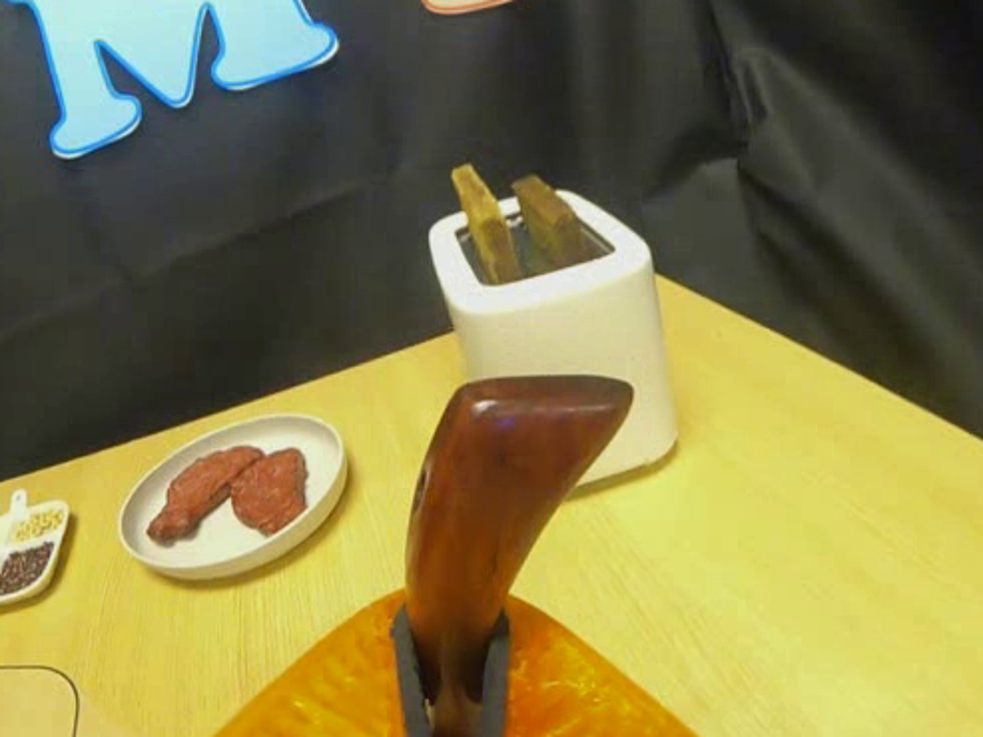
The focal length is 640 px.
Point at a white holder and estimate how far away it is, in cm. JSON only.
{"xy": [571, 319], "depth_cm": 33.4}
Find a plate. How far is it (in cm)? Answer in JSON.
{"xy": [224, 548], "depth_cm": 42.5}
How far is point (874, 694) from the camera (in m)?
0.193
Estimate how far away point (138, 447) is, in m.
0.622
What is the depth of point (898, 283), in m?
0.687
